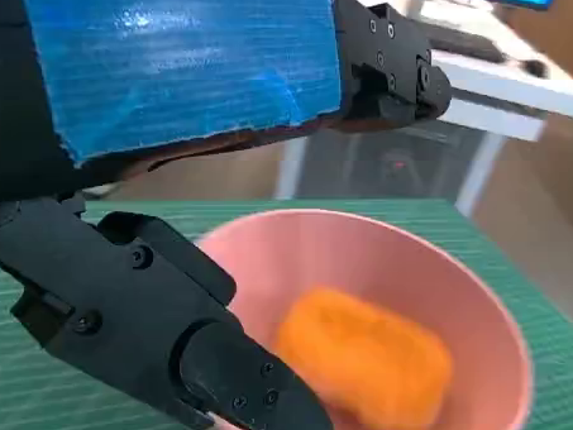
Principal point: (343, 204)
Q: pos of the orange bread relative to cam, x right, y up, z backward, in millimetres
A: (15, -92, -294)
